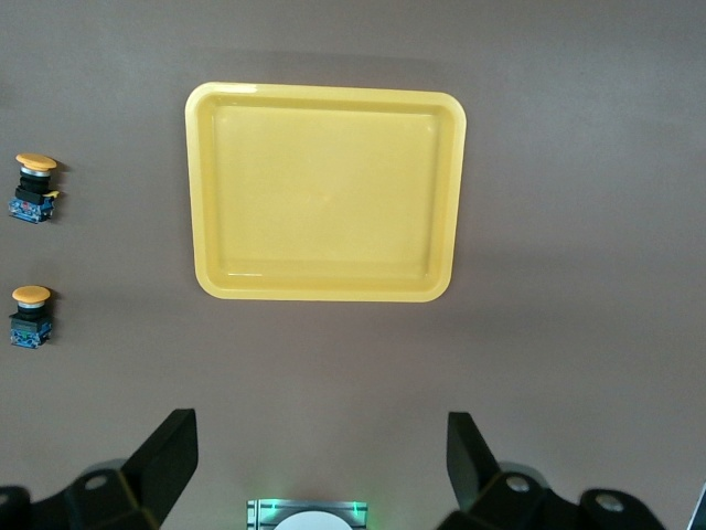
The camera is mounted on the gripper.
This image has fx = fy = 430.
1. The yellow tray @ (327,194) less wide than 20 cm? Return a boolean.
false
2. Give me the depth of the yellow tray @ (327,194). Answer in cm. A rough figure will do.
Roughly 55 cm.
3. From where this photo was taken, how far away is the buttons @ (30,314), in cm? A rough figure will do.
Maybe 55 cm.
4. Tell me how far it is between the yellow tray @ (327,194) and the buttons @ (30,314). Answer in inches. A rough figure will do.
That's roughly 16 in.
